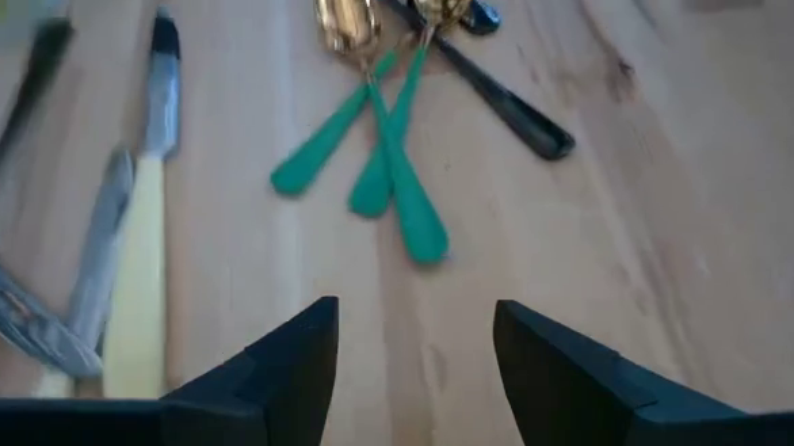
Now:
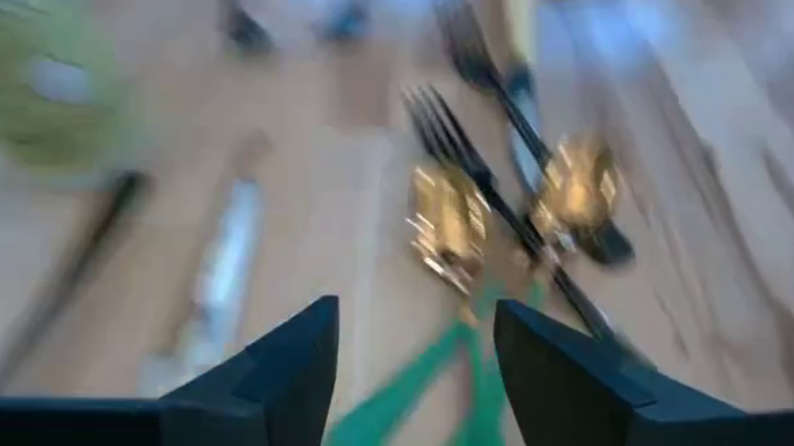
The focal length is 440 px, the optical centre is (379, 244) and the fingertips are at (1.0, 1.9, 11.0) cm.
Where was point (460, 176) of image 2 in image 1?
out of view
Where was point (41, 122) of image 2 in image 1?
out of view
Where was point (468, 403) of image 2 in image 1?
[374, 143]
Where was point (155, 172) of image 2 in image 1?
[77, 14]
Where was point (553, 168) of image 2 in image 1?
out of view
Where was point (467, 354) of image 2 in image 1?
[371, 109]
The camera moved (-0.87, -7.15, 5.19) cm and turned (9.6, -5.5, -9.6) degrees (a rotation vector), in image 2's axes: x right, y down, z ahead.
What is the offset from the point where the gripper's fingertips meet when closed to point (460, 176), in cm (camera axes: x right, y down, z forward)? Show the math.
In image 1: out of view, so can't triangulate
Depth by eye ≈ 21.7 cm
Right of the camera = (x - centre x) · depth / focal length = (460 - 379) · 21.7 / 440 = 4.0 cm
Down from the camera = (y - centre y) · depth / focal length = (176 - 244) · 21.7 / 440 = -3.4 cm
Offset = (right, down, depth) - fingertips = (4.0, -3.4, 21.7) - (1.0, 1.9, 11.0) = (3.0, -5.3, 10.7) cm
Would the fingertips close on that exact spot? no
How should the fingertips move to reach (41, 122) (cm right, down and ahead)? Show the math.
In image 1: out of view, so can't triangulate
Depth by eye ≈ 19.8 cm
Right of the camera ≈ -15.4 cm
Down from the camera ≈ -5.6 cm
Offset = (right, down, depth) - fingertips = (-15.4, -5.6, 19.8) - (1.0, 1.9, 11.0) = (-16.4, -7.5, 8.8) cm
Would the fingertips close on that exact spot? no
